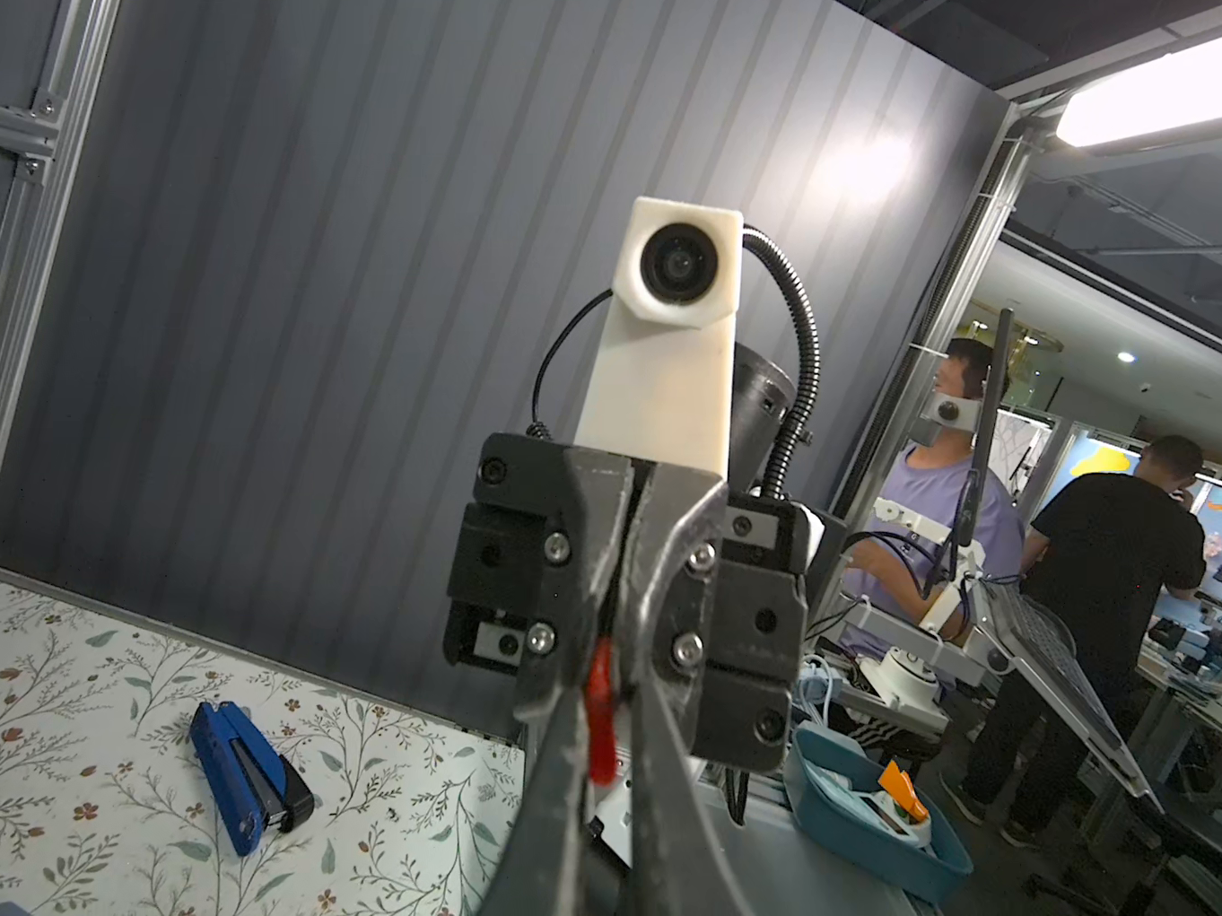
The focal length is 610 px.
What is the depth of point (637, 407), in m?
0.175
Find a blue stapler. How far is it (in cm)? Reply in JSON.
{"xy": [260, 790], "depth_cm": 55.7}
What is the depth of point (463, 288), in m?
0.727
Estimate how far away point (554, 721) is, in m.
0.086
